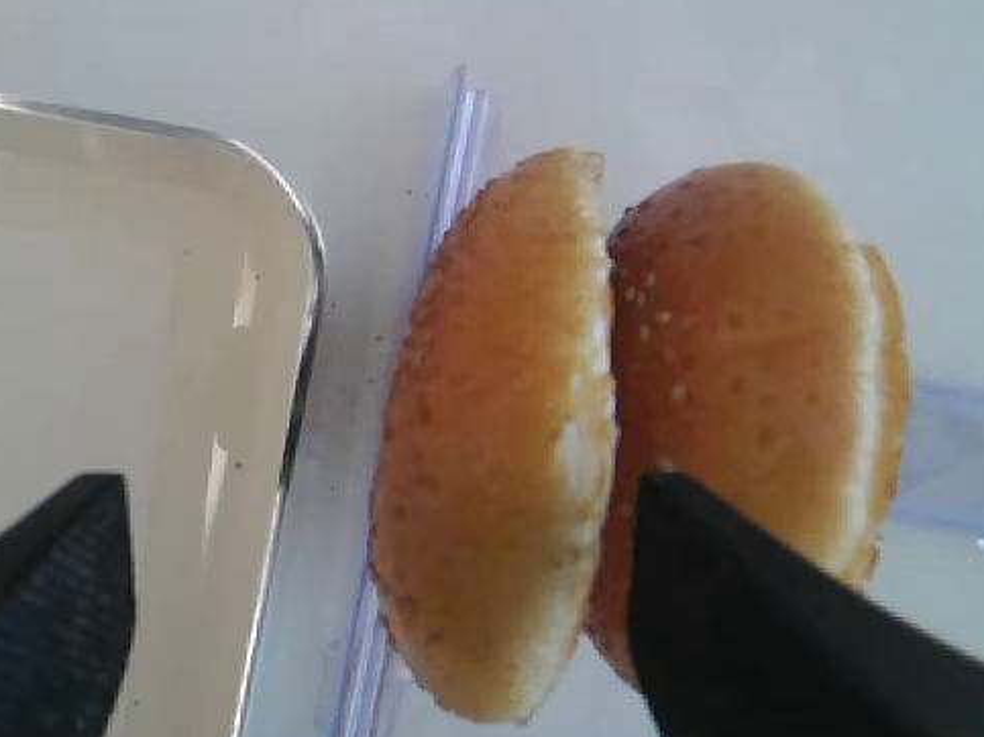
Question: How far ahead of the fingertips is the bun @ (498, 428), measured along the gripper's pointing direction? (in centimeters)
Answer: 1.3cm

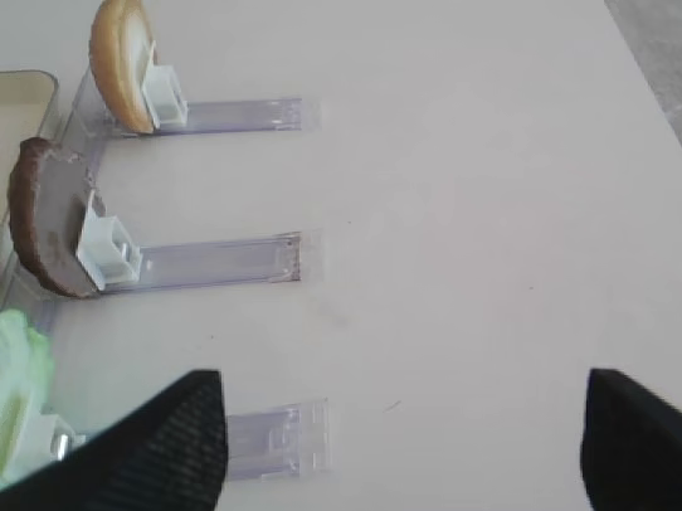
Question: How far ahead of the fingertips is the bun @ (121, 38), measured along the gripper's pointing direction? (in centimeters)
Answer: 32.9cm

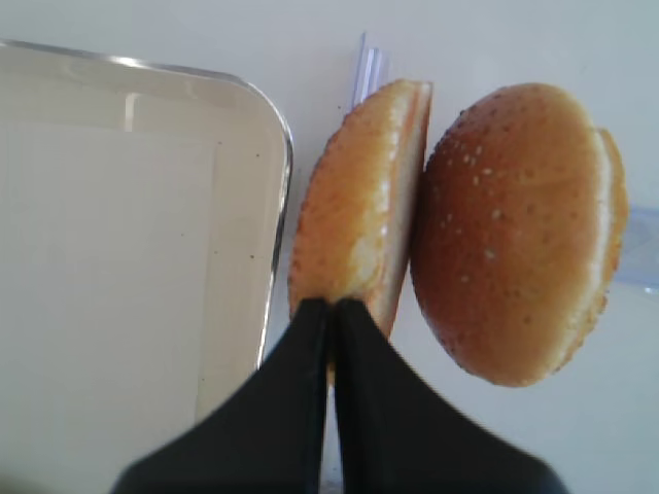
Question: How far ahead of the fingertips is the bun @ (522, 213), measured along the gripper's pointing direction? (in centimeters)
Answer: 1.6cm

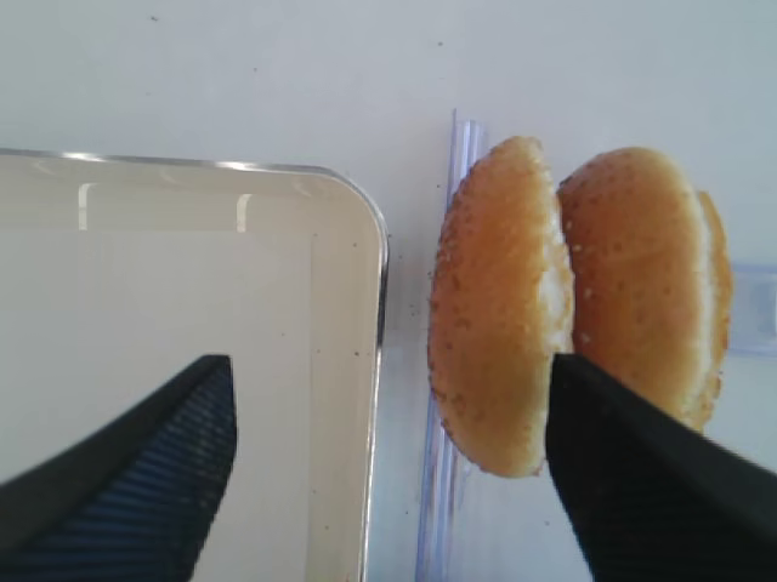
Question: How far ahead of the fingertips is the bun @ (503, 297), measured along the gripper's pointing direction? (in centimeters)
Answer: 1.4cm

